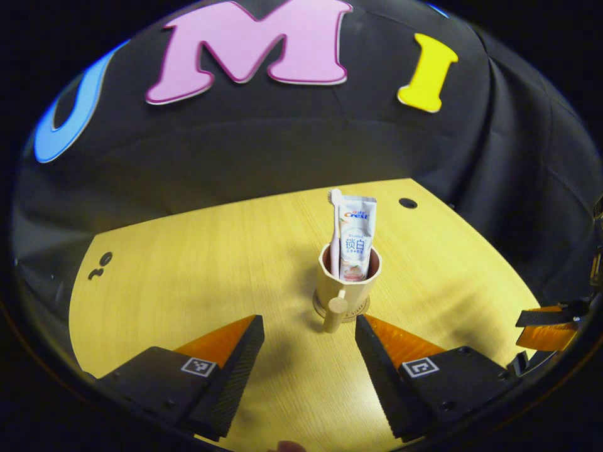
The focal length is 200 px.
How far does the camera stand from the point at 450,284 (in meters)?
0.29

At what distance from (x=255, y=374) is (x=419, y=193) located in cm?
67.5

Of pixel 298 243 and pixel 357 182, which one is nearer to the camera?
pixel 298 243

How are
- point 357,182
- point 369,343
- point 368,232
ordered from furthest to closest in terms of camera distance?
point 357,182 > point 368,232 > point 369,343

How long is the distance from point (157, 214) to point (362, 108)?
1.856ft

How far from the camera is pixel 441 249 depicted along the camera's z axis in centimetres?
36.9

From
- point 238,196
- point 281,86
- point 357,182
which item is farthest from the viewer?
point 357,182

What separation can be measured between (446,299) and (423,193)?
0.43 m

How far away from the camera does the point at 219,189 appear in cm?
43.1

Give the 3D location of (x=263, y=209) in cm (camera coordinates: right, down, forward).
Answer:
(-9.3, -4.5, 48.5)

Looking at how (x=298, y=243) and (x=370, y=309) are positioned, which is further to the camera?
(x=298, y=243)

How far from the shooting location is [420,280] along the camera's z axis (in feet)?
1.02

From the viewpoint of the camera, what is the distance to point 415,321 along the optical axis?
0.816 ft

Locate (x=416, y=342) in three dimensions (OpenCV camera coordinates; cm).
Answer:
(6.6, 7.6, 8.4)

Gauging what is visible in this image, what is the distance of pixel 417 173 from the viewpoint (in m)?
0.56

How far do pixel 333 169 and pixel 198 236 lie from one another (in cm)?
36.8

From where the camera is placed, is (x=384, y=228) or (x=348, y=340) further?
(x=384, y=228)

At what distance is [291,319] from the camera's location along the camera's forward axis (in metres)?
0.27

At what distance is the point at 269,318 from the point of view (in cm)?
26.9

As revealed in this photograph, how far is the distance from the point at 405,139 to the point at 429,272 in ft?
1.25

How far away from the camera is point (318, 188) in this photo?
534mm

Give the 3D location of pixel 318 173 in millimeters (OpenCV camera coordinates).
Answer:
(40, -147, 478)

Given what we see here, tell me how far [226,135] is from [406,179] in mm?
544
